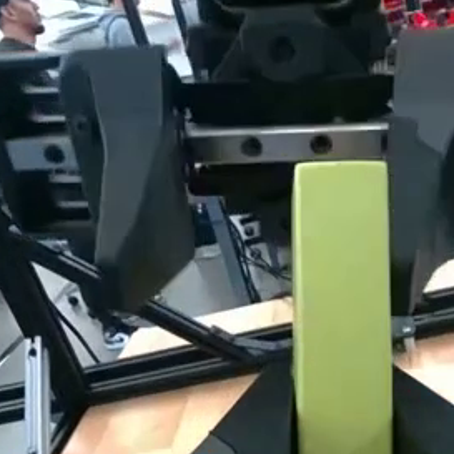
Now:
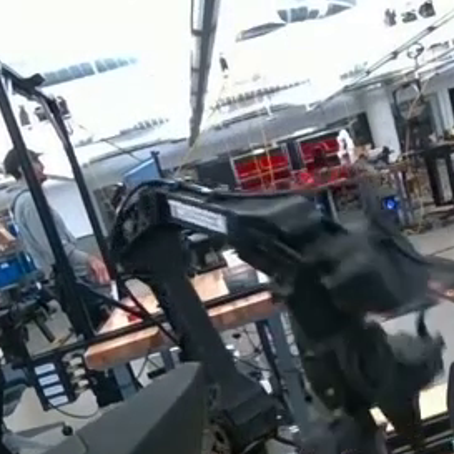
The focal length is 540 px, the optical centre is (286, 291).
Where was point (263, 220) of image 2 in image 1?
moved
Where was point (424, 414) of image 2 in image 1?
out of view
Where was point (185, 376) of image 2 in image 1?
on the gripper
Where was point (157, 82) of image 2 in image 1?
out of view
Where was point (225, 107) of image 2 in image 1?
out of view
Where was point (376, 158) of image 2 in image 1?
out of view
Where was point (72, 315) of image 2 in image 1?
hidden
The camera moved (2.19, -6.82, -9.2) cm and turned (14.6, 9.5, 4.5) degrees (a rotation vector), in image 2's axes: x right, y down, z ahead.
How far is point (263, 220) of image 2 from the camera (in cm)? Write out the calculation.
In image 1: it moved, so can't triangulate
Depth ≈ 49.9 cm
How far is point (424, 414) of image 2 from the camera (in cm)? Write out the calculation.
In image 1: out of view, so can't triangulate
Depth ≈ 79.3 cm
